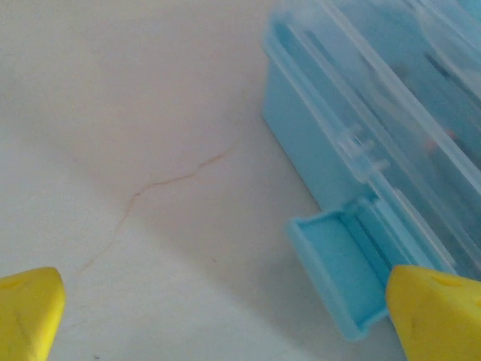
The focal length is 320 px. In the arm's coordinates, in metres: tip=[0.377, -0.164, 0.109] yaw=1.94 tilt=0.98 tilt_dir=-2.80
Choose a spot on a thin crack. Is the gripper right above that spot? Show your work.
Thin crack: at (210, 162)
Where the gripper would land: (218, 314)
Error right in the picture ≈ -0.006 m
Error up in the picture ≈ 0.093 m
Picture right, in the arm's axes = (cos(yaw), sin(yaw)) = (cos(1.94), sin(1.94)) = (-0.361, 0.933)
Picture up, in the arm's axes = (-sin(yaw), cos(yaw)) = (-0.933, -0.361)
Move = error right × picture right + error up × picture up = -0.006 × (-0.361, 0.933) + 0.093 × (-0.933, -0.361) = (-0.085, -0.039) m
Target = tip + move = (0.377, -0.164) + (-0.085, -0.039) = (0.292, -0.203) m
Length of the move = √((-0.085)² + (-0.039)²) = 0.094 m
Lined up (within 0.02 m)? 0.094 ≥ 0.02, so no
